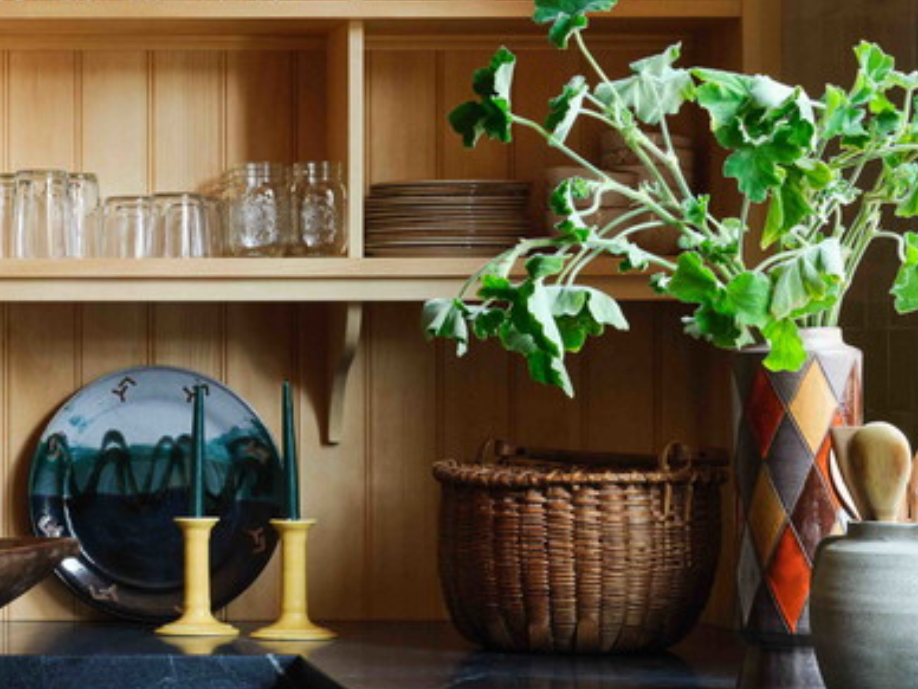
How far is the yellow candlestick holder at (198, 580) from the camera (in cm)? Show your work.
Edges: (198, 515), (197, 642)
True size ≈ 17.1 cm
Size in pixels = √((198 − 197)² + (642 − 515)²) = 127 px
Focal length ≈ 2460 px
Distance = focal length × true size ÷ size in pixels = 2460 × 17.1 ÷ 127 = 331.2 cm
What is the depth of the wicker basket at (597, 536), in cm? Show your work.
Edges: (436, 547), (720, 547)
True size ≈ 36.6 cm
Size in pixels = 720 − 436 = 284 px
Distance = focal length × true size ÷ size in pixels = 2460 × 36.6 ÷ 284 = 317.0 cm
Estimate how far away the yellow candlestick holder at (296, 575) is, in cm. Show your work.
Edges: (292, 519), (291, 645)
True size ≈ 17.1 cm
Size in pixels = √((292 − 291)² + (645 − 519)²) = 126 px
Distance = focal length × true size ÷ size in pixels = 2460 × 17.1 ÷ 126 = 333.9 cm
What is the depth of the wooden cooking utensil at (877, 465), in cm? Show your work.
Edges: (876, 421), (876, 522)
True size ≈ 10.2 cm
Size in pixels = 522 − 421 = 101 px
Distance = focal length × true size ÷ size in pixels = 2460 × 10.2 ÷ 101 = 248.4 cm
